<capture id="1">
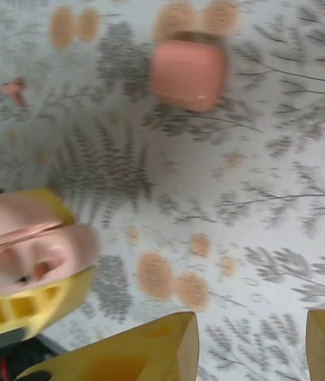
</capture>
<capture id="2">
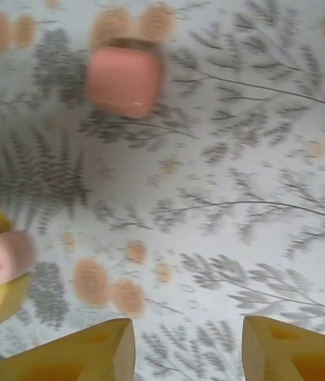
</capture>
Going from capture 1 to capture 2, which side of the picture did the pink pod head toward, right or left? left
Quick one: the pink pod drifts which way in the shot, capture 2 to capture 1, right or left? right
